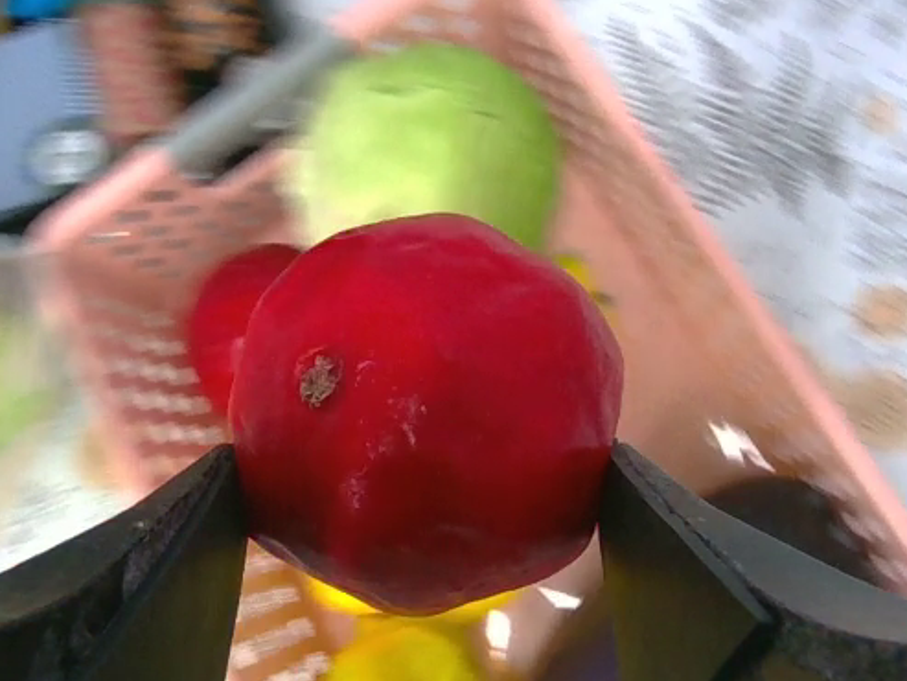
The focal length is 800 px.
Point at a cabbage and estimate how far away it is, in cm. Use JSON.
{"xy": [427, 140], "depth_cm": 25.3}
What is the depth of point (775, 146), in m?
0.324
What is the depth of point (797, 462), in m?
0.269
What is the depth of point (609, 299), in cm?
32.7
